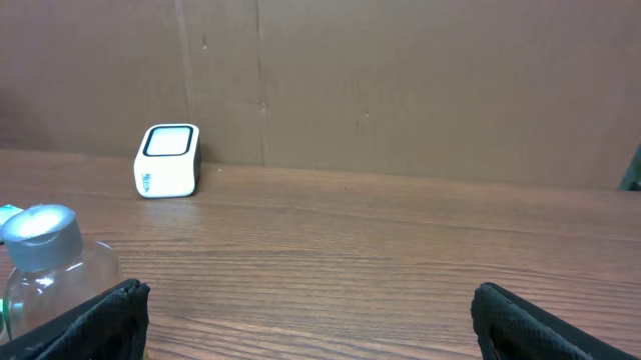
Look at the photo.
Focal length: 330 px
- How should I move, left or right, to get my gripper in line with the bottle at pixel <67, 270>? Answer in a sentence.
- Relative to my fingers, the bottle at pixel <67, 270> is on my left.
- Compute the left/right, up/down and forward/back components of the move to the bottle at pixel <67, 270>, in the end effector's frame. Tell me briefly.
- It's 13.9 cm left, 5.0 cm down and 6.8 cm forward.
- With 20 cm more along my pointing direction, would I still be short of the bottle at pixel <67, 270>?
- No.
